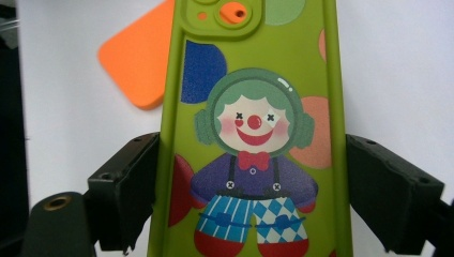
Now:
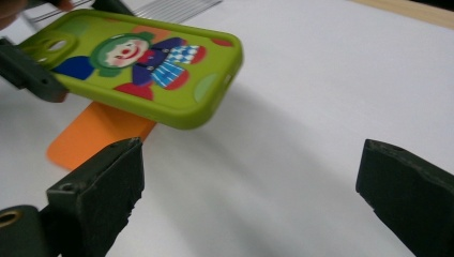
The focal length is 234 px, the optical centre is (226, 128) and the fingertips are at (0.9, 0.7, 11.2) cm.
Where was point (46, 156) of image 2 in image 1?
[97, 55]
